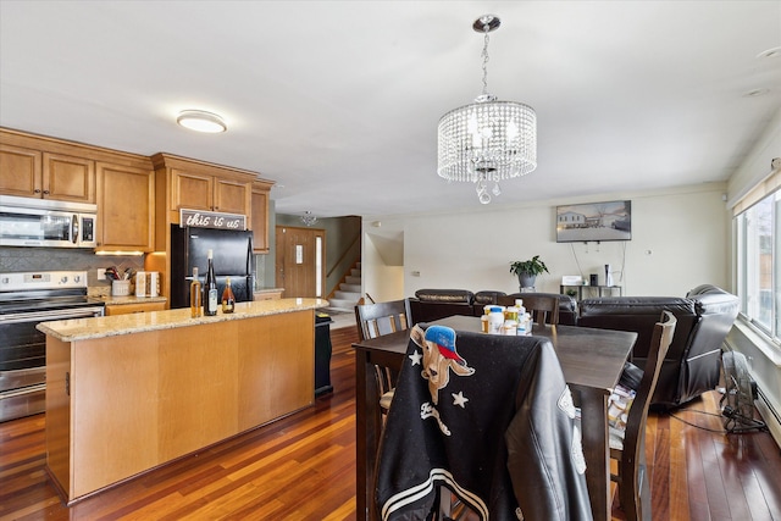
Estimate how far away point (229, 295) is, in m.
2.56
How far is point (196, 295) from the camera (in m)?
2.46
